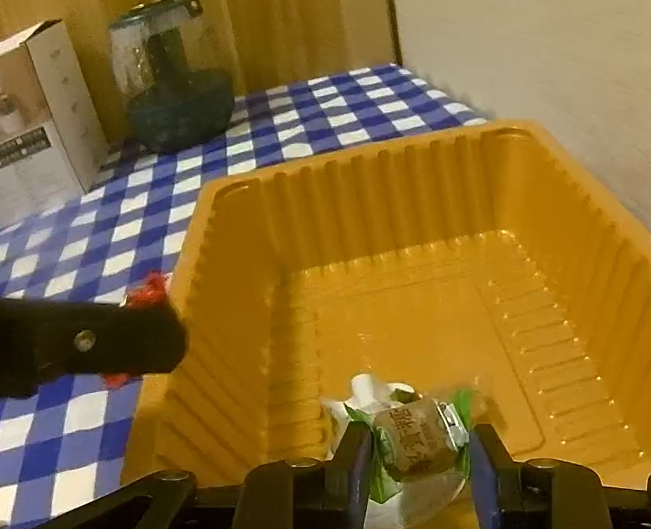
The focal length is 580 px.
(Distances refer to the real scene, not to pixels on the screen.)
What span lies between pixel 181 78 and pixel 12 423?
412 mm

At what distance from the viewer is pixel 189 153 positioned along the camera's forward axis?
0.63m

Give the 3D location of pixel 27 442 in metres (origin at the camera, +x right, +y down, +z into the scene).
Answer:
(-0.178, 0.100, 0.304)

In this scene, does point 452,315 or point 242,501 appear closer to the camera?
point 242,501

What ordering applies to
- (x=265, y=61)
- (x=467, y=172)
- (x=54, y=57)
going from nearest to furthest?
(x=467, y=172)
(x=54, y=57)
(x=265, y=61)

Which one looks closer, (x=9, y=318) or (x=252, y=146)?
(x=9, y=318)

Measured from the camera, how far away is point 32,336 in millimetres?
104

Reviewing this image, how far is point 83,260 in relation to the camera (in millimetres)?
480

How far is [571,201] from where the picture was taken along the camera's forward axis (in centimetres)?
27.7

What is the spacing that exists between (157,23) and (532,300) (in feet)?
1.56

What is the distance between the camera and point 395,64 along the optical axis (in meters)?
0.75

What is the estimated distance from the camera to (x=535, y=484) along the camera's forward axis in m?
0.09

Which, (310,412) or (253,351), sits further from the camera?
(253,351)

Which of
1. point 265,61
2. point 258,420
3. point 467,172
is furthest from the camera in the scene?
point 265,61

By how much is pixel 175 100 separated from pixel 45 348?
0.55 m

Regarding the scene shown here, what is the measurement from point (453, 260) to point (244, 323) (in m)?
0.13

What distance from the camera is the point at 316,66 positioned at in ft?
2.43

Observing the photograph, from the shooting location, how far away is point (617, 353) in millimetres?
234

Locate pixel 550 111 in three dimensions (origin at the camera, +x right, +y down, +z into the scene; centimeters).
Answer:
(16.9, -12.0, 41.9)

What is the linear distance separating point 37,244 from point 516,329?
460mm

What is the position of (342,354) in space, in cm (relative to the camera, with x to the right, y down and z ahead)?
(0.9, 4.7, 30.6)

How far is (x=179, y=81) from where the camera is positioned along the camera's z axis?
1.990ft

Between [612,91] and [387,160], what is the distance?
152 millimetres
